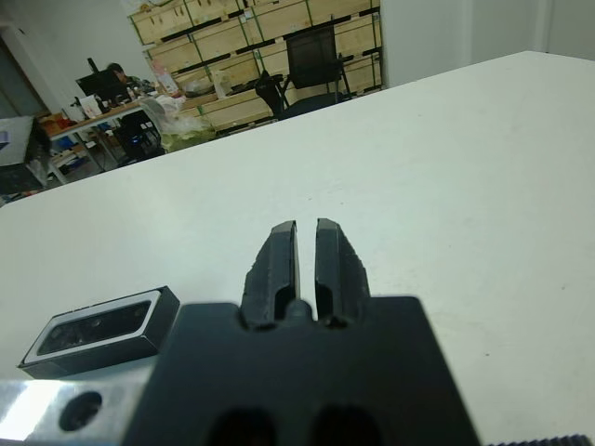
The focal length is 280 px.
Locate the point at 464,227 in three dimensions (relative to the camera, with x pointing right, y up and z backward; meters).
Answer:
(0.126, 0.009, -0.222)

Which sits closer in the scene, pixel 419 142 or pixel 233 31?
pixel 419 142

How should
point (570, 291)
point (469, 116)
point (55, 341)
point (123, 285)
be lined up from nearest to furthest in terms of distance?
1. point (570, 291)
2. point (55, 341)
3. point (123, 285)
4. point (469, 116)

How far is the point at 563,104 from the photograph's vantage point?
1.154 ft

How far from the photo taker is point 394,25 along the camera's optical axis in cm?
223.1

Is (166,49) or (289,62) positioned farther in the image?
(166,49)

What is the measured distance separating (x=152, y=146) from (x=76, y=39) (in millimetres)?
1676

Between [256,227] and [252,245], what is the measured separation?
32mm

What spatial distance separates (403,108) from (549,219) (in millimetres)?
363

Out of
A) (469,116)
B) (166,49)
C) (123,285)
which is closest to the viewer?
(123,285)

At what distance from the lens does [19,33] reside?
3.435 m

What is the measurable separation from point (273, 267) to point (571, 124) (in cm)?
40.7

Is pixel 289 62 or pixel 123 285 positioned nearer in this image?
pixel 123 285

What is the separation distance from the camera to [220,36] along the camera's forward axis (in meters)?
2.588

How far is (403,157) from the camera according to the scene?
1.137 ft

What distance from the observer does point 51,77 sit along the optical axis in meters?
3.747

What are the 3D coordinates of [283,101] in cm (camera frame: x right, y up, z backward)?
(-20.4, 115.3, -232.5)

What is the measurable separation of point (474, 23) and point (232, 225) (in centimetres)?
291.3

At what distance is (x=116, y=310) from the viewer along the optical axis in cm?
21.3

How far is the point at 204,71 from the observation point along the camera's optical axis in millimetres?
2756

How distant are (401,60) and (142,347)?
285.8cm

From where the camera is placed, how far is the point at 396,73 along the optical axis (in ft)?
7.956

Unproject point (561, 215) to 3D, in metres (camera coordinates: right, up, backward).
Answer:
(0.192, 0.018, -0.205)
